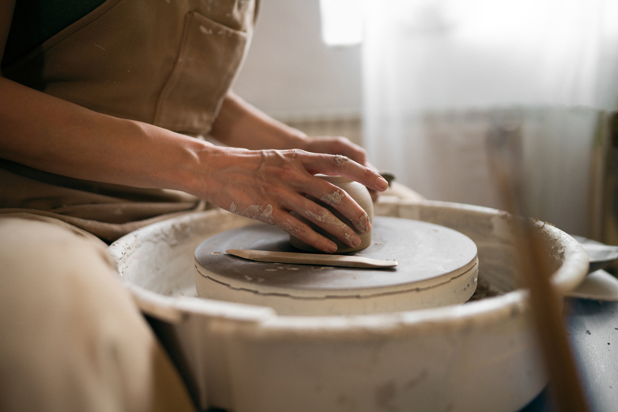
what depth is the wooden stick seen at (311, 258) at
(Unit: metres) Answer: 0.421 m
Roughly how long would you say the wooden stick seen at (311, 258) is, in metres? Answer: 0.158 m
